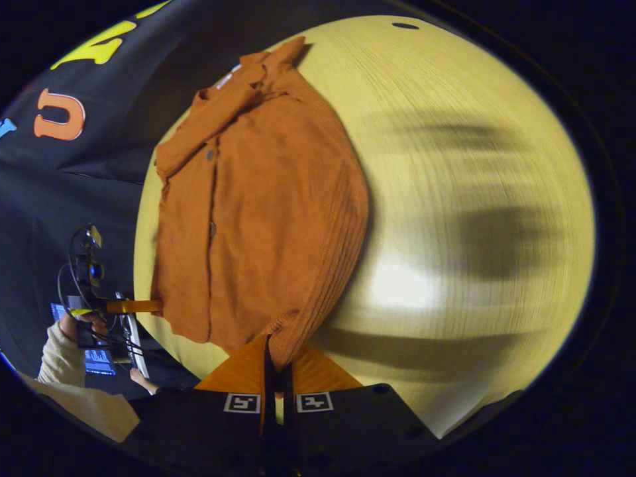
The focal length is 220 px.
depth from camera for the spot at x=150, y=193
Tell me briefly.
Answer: The spot at x=150, y=193 sits about 19.8in away.
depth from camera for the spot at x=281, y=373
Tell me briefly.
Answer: The spot at x=281, y=373 sits about 3.5in away.
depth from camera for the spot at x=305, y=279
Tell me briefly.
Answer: The spot at x=305, y=279 sits about 6.0in away.
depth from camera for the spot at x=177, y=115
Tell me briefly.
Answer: The spot at x=177, y=115 sits about 18.7in away.
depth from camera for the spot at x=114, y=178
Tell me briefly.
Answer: The spot at x=114, y=178 sits about 23.0in away.
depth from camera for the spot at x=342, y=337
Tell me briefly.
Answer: The spot at x=342, y=337 sits about 5.5in away.
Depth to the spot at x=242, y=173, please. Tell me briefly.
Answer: The spot at x=242, y=173 sits about 8.4in away.
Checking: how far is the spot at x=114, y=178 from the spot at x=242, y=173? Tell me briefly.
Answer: About 35.9in, straight-line.
